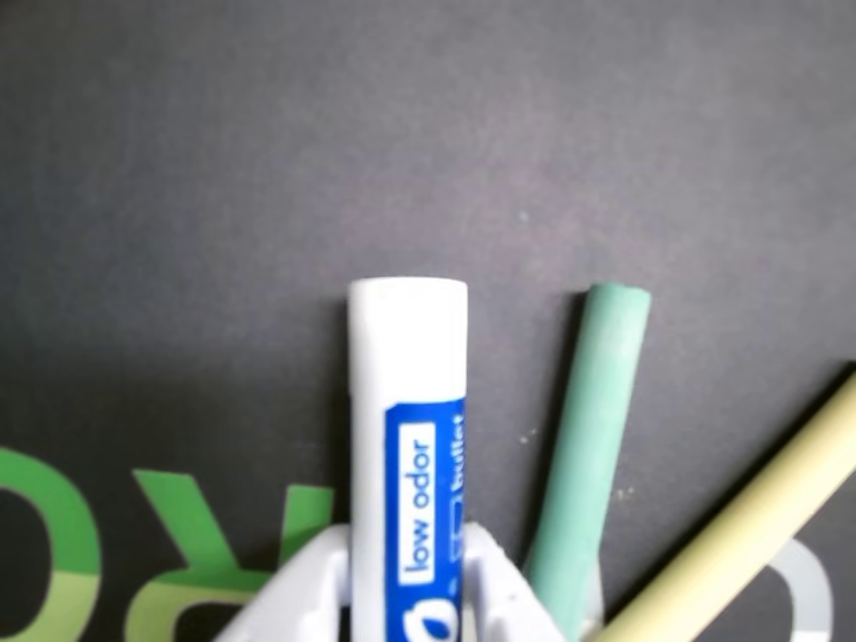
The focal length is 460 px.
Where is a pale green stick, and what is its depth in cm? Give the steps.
Location: (589, 443)
Edge pixels: (553, 453), (615, 467)
Span in the image = √((615 − 553)² + (467 − 453)²) = 64 px
True span ≈ 1.0 cm
Depth = focal length × true span ÷ span in the image = 460 × 1.0 ÷ 64 = 7.2 cm
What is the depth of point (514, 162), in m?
0.083
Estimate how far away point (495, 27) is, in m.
0.082
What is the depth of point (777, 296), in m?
0.087
